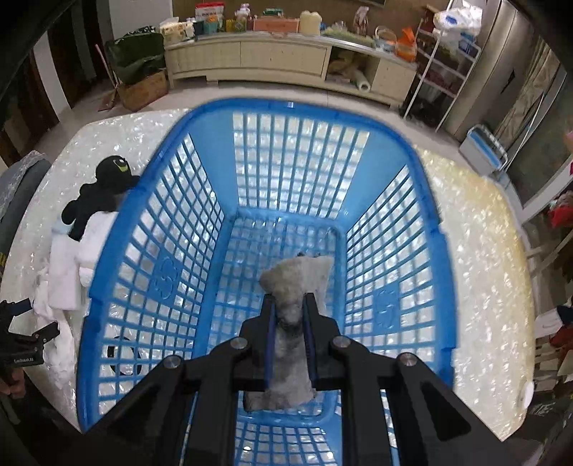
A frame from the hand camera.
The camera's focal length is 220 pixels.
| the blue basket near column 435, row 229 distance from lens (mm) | 97 |
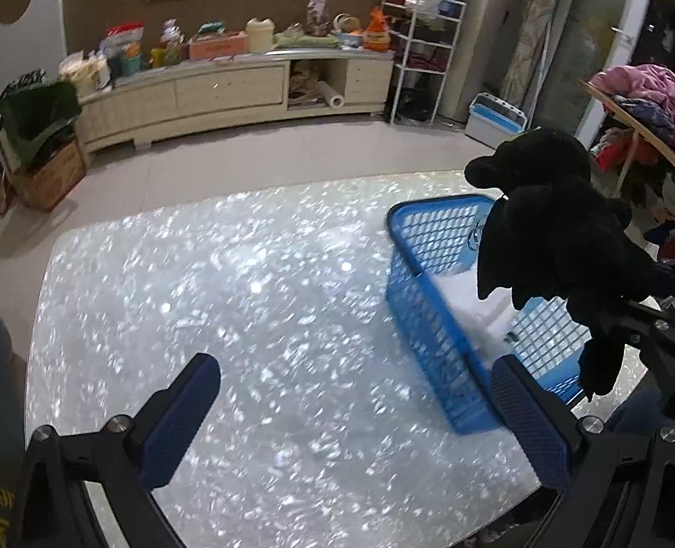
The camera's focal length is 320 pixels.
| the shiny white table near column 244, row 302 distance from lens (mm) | 389 |
